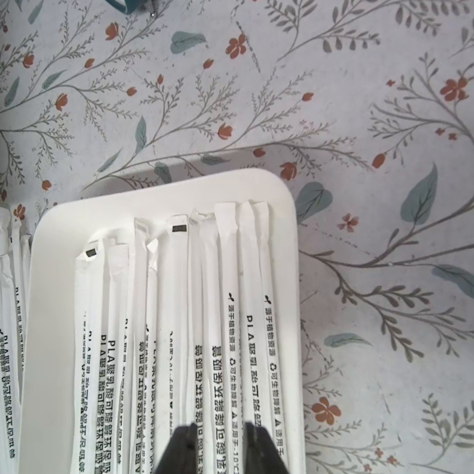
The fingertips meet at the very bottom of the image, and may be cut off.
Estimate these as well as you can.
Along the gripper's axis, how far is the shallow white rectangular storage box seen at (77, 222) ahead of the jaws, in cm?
15.8 cm.
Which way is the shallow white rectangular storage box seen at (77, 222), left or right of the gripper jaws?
Left.
